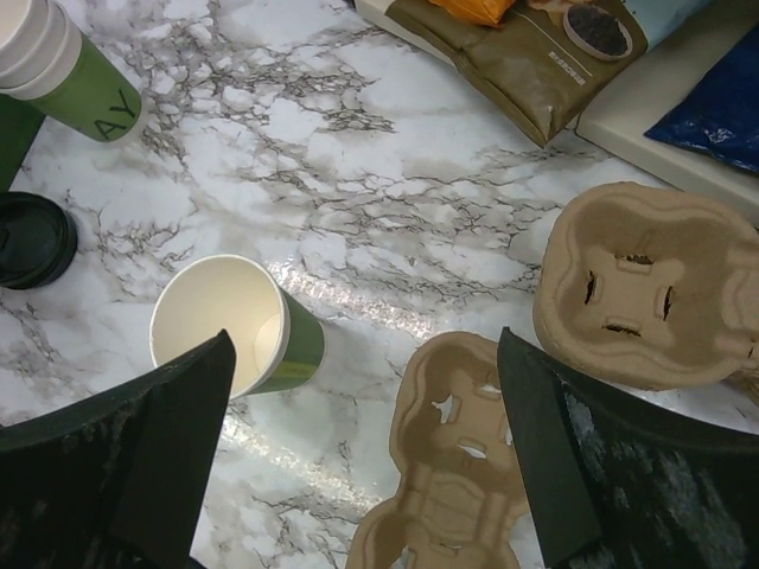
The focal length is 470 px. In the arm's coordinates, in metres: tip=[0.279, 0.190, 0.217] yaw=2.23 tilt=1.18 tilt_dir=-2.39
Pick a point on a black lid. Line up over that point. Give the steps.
Black lid: at (38, 231)
Spot straight below the gripper: (432, 390)
Gap right in the picture ≈ -0.365 m
Gap up in the picture ≈ 0.156 m
Picture right, in the arm's axes = (cos(yaw), sin(yaw)) = (cos(2.23), sin(2.23)) = (-0.612, 0.790)
Picture up, in the arm's axes = (-sin(yaw), cos(yaw)) = (-0.790, -0.612)
Move = gap right × picture right + gap up × picture up = -0.365 × (-0.612, 0.790) + 0.156 × (-0.790, -0.612) = (0.100, -0.384) m
New position = tip + move = (0.279, 0.190) + (0.100, -0.384) = (0.379, -0.194) m
Distance to move = √(0.100² + (-0.384)²) = 0.397 m
Lined up before moving (within 0.02 m)? 0.397 ≥ 0.02, so no
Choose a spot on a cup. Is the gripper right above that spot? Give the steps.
Cup: at (228, 293)
Spot straight below the gripper: (432, 390)
Gap right in the picture ≈ -0.132 m
Gap up in the picture ≈ 0.065 m
Picture right, in the arm's axes = (cos(yaw), sin(yaw)) = (cos(2.23), sin(2.23)) = (-0.612, 0.790)
Picture up, in the arm's axes = (-sin(yaw), cos(yaw)) = (-0.790, -0.612)
Move = gap right × picture right + gap up × picture up = -0.132 × (-0.612, 0.790) + 0.065 × (-0.790, -0.612) = (0.029, -0.144) m
New position = tip + move = (0.279, 0.190) + (0.029, -0.144) = (0.308, 0.046) m
Distance to move = √(0.029² + (-0.144)²) = 0.147 m
Lined up (within 0.02 m)? 0.147 ≥ 0.02, so no
